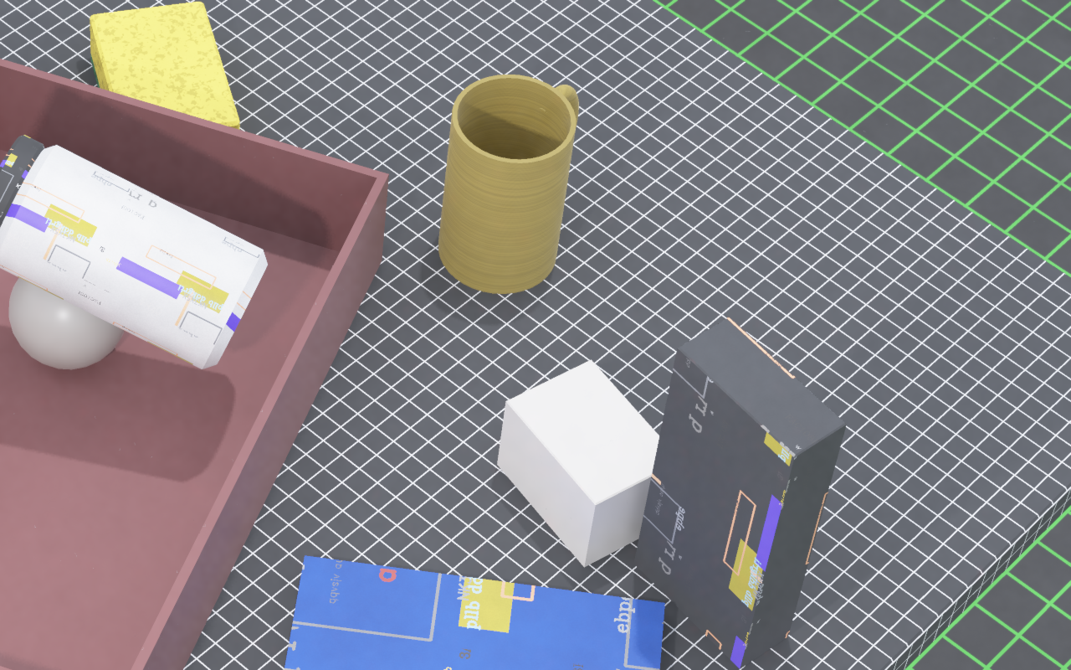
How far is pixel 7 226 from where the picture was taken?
1598mm

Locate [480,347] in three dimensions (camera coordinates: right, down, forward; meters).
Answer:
(-0.032, 0.008, 1.748)

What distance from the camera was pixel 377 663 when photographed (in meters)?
1.580

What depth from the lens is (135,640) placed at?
158.7cm

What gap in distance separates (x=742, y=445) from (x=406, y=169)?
0.408 metres

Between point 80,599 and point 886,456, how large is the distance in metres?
0.469

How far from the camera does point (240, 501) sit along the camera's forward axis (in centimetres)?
159.7

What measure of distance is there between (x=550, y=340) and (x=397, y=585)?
0.695 ft

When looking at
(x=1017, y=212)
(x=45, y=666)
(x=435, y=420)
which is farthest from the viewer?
(x=1017, y=212)

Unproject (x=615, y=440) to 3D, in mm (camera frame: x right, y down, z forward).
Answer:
(44, 58, 1637)

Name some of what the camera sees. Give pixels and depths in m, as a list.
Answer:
- jar (123,252): 1.600 m
- box (581,460): 1.626 m

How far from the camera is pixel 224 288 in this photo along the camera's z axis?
1.607 m

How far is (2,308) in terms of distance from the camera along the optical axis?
1.729 metres

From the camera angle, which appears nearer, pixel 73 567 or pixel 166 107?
pixel 73 567

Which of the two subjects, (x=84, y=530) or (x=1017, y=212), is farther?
(x=1017, y=212)

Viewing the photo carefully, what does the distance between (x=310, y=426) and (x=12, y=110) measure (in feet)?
0.904

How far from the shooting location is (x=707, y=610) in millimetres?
1613

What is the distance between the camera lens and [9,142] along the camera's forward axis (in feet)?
5.918
